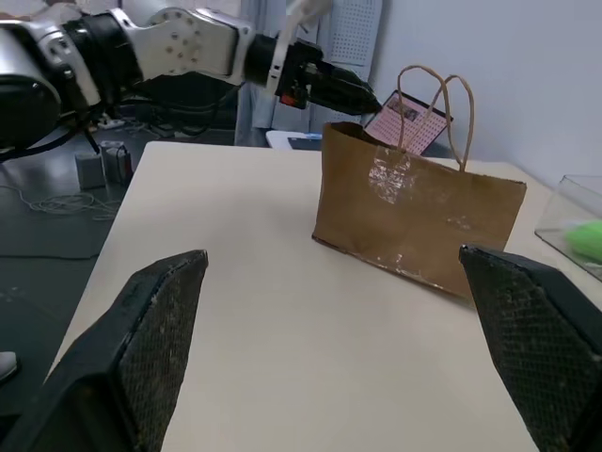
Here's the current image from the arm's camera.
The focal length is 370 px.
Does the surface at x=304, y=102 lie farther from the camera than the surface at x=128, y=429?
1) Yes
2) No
1)
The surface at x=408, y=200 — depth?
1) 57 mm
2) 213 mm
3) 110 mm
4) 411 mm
4)
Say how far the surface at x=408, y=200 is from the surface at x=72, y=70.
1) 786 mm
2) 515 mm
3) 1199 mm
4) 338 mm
4)
